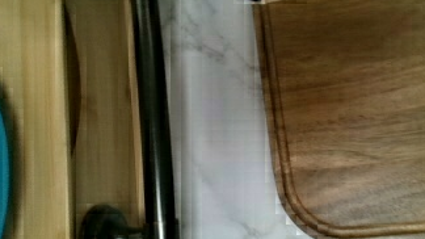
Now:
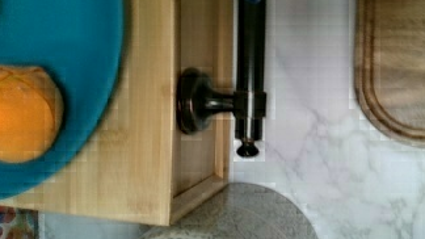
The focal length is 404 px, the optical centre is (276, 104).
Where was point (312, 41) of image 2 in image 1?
[232, 153]
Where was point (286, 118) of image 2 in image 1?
[216, 237]
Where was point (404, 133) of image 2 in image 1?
[332, 233]
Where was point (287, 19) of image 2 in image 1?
[205, 135]
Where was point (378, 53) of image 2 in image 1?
[294, 156]
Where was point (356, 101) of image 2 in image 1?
[282, 206]
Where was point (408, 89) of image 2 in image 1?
[328, 189]
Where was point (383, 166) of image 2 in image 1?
out of view
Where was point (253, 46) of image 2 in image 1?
[159, 174]
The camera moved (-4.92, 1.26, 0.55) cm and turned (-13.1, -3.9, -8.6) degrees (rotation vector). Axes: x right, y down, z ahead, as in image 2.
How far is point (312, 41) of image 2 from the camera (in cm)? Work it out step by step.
In image 1: (232, 153)
Lens distortion: small
Corrected for the turn = (232, 153) rotated by (13.1, 3.9, 8.6) degrees = (260, 55)
Disparity in x = 260 - 312 = -52 px
Pixels from centre = 260 - 276 = -16 px
Depth = (focal length * move right - pixels from centre * move ahead) / disparity = (404 * (-4.92) - (-16) * 0.55) / (-52) = (-1987.68 - (-8.8)) / (-52) = -1978.88 / (-52) = 38.1 cm
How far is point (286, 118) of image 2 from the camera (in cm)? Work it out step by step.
In image 1: (216, 237)
Lens distortion: small
Corrected for the turn = (216, 237) rotated by (13.1, 3.9, 8.6) degrees = (234, 132)
Disparity in x = 234 - 286 = -52 px
Pixels from centre = 234 - 276 = -42 px
Depth = (focal length * move right - pixels from centre * move ahead) / disparity = (404 * (-4.92) - (-42) * 0.55) / (-52) = (-1987.68 - (-23.1)) / (-52) = -1964.58 / (-52) = 37.8 cm
